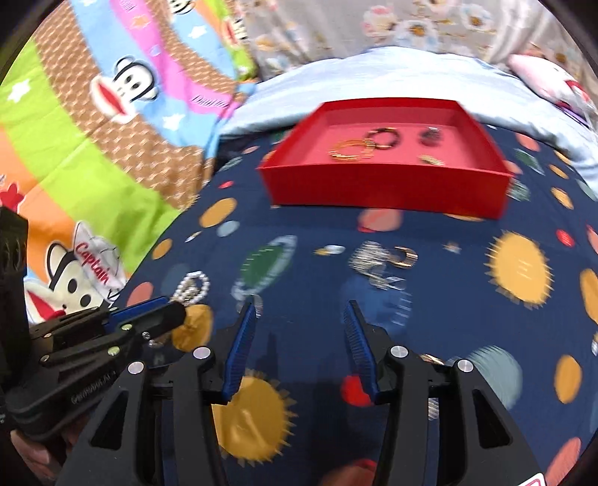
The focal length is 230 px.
Query: I need to know if the point at (313, 363) is closer than 0.07 m to the camera. Reply YES or NO.
Result: NO
Query: I'd like the distance from the camera to the point at (354, 445). Round it. Tell me briefly.
Result: Roughly 0.10 m.
Query: What is the direct line distance between the point at (411, 364) and the point at (274, 132)? Round it. Answer in a sentence.
Result: My estimate is 0.49 m.
